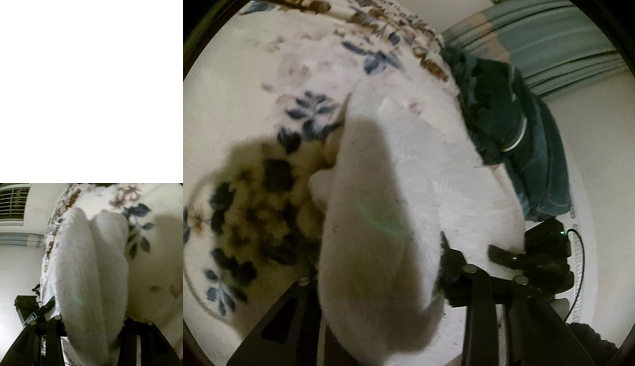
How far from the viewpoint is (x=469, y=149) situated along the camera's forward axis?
33.3 centimetres

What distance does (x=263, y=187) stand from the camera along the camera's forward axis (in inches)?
3.27

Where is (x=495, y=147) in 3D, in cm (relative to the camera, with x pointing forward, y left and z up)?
(35.8, -19.4, 10.2)

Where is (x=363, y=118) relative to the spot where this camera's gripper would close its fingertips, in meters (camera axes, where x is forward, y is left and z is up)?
(0.004, 0.041, 0.096)

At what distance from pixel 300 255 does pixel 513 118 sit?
459 mm

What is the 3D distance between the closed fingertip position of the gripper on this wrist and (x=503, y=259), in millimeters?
160

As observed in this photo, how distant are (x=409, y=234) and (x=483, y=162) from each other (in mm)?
339

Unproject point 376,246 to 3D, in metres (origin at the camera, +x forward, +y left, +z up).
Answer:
(0.091, 0.019, -0.031)

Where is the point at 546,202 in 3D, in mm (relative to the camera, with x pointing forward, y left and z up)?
(558, -559, -46)

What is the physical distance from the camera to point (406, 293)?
0.084 metres

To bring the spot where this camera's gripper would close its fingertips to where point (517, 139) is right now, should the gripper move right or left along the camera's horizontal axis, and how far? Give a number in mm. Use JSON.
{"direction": "right", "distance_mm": 249}

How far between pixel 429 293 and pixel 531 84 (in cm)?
150.5

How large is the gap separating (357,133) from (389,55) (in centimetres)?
20.9

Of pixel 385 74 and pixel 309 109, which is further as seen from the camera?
pixel 385 74

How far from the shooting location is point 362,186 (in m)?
0.103

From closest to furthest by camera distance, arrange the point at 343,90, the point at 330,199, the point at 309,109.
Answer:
the point at 330,199
the point at 309,109
the point at 343,90

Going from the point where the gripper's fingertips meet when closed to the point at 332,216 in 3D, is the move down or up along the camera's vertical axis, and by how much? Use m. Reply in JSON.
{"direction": "up", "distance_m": 0.021}

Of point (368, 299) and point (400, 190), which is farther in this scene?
point (400, 190)

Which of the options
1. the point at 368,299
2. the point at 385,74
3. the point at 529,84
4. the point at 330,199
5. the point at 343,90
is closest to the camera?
the point at 368,299

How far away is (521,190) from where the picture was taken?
45.9 centimetres

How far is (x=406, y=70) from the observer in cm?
24.4

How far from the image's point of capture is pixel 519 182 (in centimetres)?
43.5

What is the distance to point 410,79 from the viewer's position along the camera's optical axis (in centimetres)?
24.4

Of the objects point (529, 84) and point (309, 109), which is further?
point (529, 84)

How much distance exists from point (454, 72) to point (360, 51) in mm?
362

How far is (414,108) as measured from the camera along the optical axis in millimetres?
226

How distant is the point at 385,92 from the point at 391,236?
17.4 cm
